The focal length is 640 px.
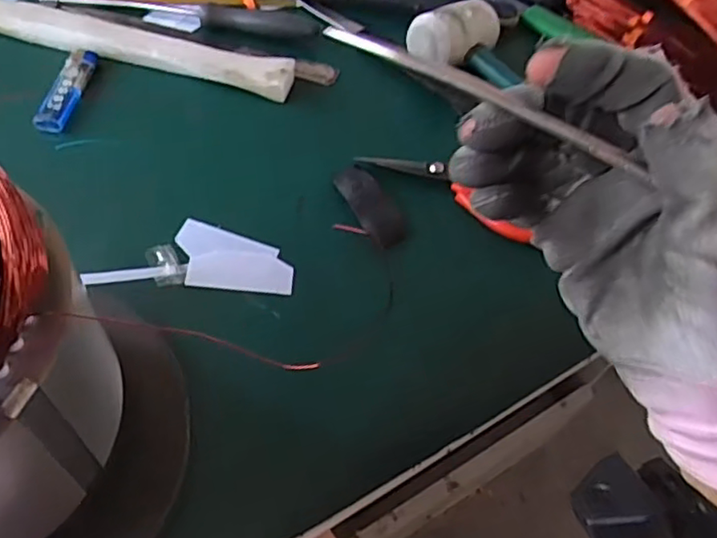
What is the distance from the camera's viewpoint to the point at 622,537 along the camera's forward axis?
266 mm

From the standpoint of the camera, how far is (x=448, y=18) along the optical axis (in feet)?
1.66

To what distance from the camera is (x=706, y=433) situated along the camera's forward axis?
0.770 feet

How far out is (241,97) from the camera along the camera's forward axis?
1.713 ft

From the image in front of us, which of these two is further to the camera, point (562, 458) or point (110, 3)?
point (562, 458)

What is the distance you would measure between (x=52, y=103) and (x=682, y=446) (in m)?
0.46

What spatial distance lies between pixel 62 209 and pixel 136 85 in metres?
0.13

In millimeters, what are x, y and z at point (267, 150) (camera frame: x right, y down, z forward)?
(-72, -94, 500)

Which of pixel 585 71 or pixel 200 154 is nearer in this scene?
pixel 585 71

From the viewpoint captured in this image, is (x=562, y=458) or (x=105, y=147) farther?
(x=562, y=458)

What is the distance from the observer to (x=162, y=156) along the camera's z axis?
1.598ft

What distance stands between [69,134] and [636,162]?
41.9 centimetres

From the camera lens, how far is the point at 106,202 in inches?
18.03

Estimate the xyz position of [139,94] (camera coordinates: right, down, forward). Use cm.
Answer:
(-17.7, -14.2, 50.8)

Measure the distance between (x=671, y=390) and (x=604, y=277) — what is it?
45 mm

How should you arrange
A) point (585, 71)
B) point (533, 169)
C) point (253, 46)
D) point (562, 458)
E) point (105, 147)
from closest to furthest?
point (585, 71)
point (533, 169)
point (105, 147)
point (253, 46)
point (562, 458)

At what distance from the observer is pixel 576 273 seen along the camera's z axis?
251 millimetres

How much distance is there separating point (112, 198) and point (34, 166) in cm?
6.1

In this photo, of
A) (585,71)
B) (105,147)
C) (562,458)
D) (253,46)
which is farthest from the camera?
(562,458)

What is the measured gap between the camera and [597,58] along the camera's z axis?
0.20 meters

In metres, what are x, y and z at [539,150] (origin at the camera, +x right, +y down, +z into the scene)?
(0.066, -0.043, 0.238)

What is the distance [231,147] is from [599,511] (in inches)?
14.27

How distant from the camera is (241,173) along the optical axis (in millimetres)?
488
